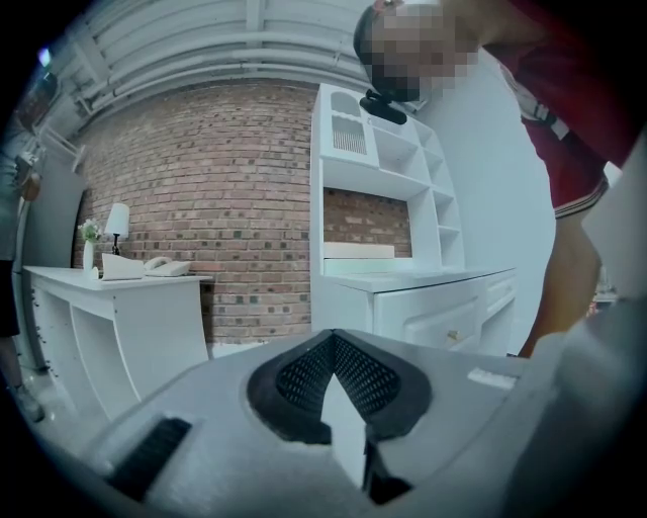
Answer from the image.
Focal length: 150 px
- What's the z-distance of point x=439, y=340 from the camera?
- 24.8 centimeters
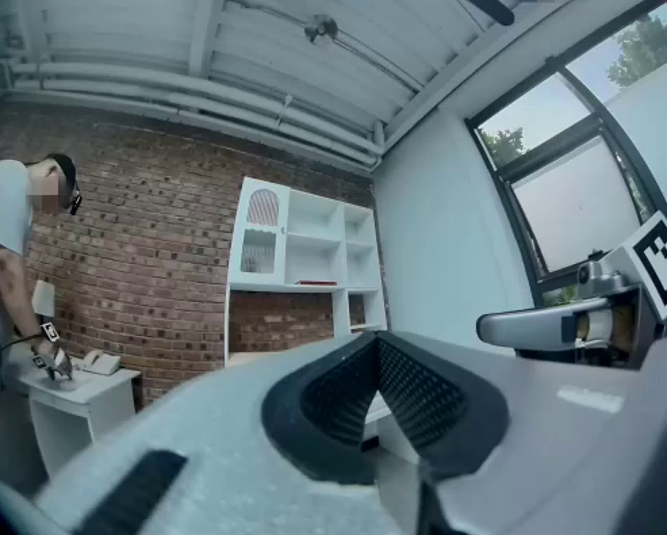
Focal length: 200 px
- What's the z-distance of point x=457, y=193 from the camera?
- 122.9 centimeters
